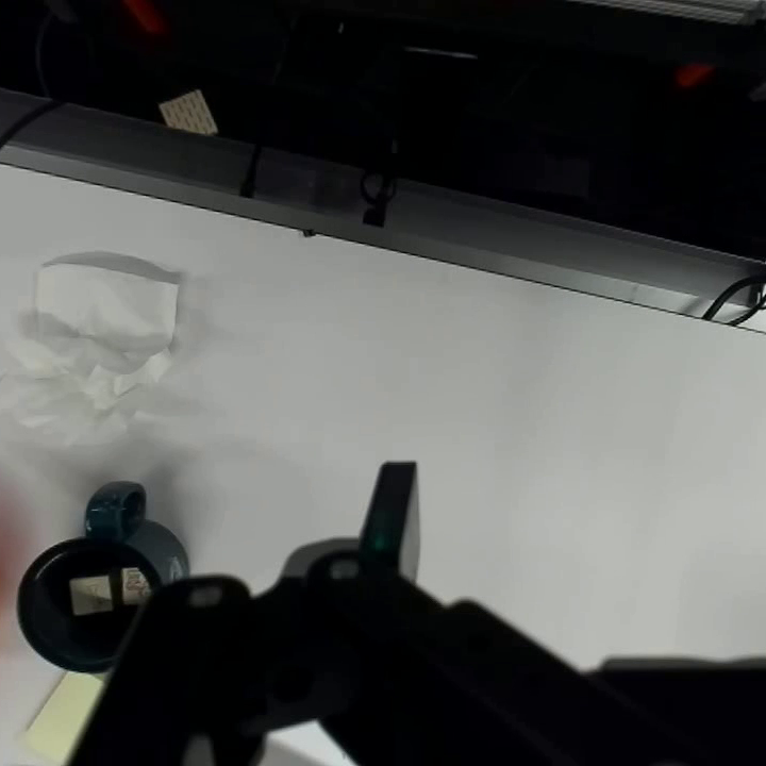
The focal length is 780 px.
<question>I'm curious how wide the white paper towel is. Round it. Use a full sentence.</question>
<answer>The breadth of the white paper towel is about 5 inches.</answer>
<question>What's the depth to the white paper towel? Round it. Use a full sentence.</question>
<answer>The z-distance from the camera to the white paper towel is 25 inches.</answer>
